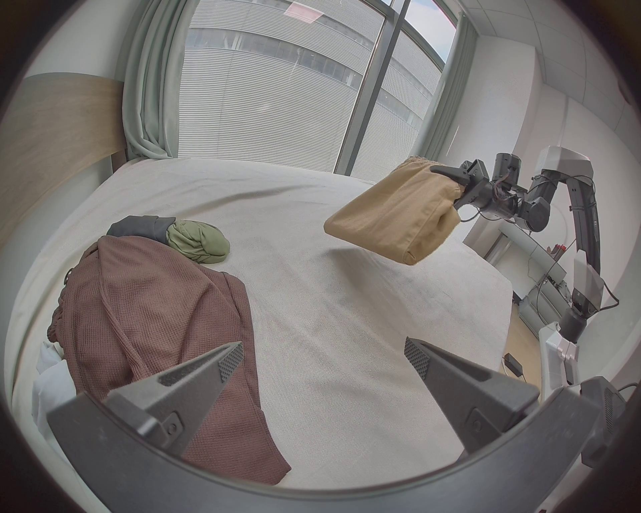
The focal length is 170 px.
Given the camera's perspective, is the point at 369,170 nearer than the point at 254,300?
No

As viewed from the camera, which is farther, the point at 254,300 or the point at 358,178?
the point at 358,178

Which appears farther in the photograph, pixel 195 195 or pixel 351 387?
pixel 195 195

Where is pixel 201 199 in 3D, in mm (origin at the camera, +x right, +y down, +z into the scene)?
(-355, -171, 438)

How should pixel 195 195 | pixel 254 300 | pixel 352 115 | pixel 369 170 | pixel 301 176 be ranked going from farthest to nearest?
pixel 369 170 → pixel 352 115 → pixel 301 176 → pixel 195 195 → pixel 254 300

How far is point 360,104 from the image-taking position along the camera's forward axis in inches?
43.74

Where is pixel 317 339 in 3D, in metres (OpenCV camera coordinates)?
(-0.004, 0.123, 0.241)

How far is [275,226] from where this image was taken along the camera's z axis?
441mm

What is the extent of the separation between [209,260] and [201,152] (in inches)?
42.29

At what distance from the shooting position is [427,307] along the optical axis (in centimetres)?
35.9

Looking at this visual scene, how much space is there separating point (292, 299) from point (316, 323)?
0.056 metres

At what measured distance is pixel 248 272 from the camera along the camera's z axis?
0.301 meters

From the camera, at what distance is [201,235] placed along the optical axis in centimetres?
27.8

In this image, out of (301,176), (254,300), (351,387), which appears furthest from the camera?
(301,176)

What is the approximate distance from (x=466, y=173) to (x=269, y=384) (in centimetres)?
45.1

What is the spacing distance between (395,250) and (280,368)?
21.8 centimetres

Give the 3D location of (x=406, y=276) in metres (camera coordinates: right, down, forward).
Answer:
(0.231, 0.053, 0.433)

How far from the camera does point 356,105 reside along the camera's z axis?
1.137 meters

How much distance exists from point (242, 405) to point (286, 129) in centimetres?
143.1

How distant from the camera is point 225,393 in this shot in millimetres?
136

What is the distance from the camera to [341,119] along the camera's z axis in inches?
46.61

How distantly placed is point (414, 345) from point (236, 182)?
2.448ft

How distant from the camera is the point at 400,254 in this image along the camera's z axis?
0.219 metres
